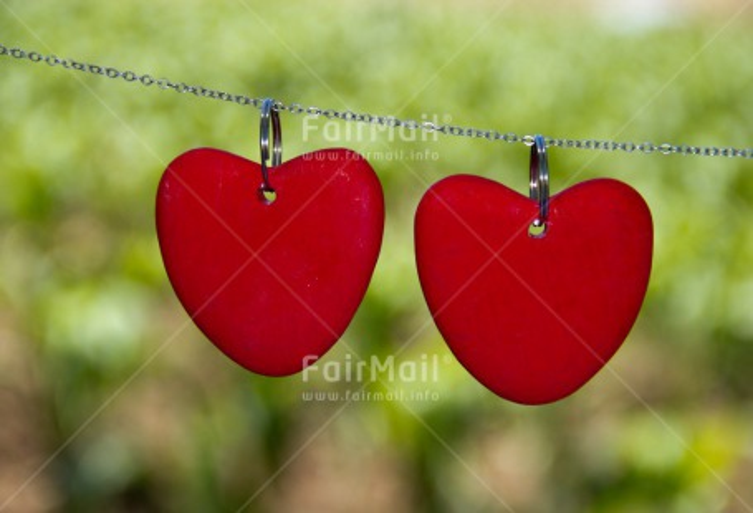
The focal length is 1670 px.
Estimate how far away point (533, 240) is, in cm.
28.9
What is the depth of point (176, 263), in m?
0.298
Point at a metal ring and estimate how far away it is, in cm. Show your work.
Position in the image: (265, 141)
Edge pixels: (268, 191), (270, 98)
Span in the image = √((270 − 268)² + (191 − 98)²) = 93 px
Physical span ≈ 1.6 cm
Distance = focal length × physical span ÷ span in the image = 1670 × 1.6 ÷ 93 = 28.7 cm
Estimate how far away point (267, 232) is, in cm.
29.3
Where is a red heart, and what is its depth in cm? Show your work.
Position in the image: (533, 280)
Edge pixels: (417, 263), (644, 295)
Span in the image = √((644 − 417)² + (295 − 263)²) = 229 px
Physical span ≈ 4.0 cm
Distance = focal length × physical span ÷ span in the image = 1670 × 4.0 ÷ 229 = 29.2 cm
